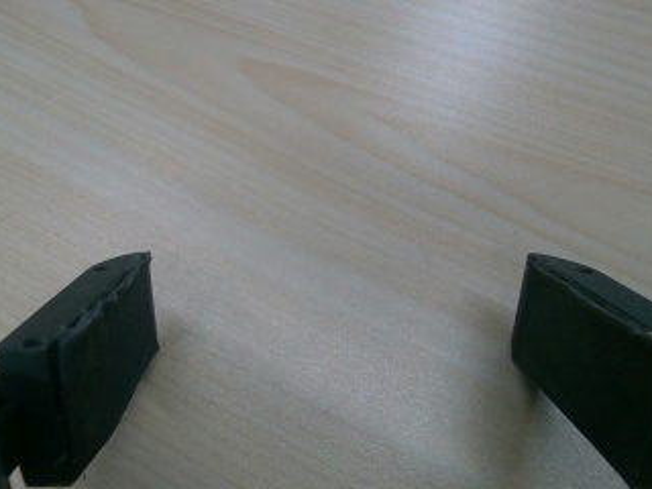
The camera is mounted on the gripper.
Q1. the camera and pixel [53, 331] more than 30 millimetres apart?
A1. Yes.

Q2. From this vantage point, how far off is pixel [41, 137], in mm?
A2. 126 millimetres.

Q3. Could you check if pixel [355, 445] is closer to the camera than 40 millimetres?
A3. No.

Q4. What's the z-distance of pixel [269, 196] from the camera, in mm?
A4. 121 millimetres.

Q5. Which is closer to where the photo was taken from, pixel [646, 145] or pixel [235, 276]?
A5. Pixel [235, 276].

